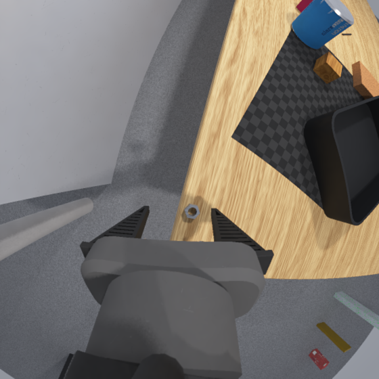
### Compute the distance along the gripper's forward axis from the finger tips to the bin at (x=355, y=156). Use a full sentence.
The forward distance from the fingertips along the gripper's pointing direction to the bin at (x=355, y=156) is 11.1 cm.

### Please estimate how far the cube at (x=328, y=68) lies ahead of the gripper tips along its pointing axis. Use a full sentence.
In the pointing direction, the distance still to close between the jaws and the cube at (x=328, y=68) is 12.7 cm.

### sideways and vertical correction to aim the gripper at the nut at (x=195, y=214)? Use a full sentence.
Lining up the fingers on the nut at (x=195, y=214) means moving them 1.5 cm right and 2.8 cm down.

